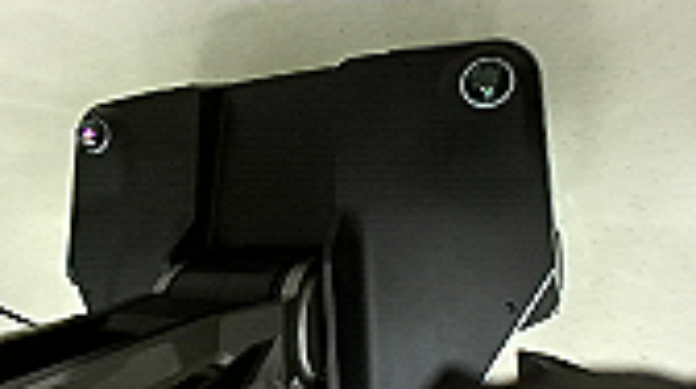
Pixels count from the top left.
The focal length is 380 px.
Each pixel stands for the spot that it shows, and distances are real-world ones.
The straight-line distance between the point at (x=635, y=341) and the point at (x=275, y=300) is 58.6 centimetres.
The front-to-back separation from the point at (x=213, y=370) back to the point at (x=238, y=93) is 26.5 centimetres.
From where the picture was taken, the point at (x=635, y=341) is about 58.3 centimetres away.
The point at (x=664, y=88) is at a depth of 58.2 centimetres.
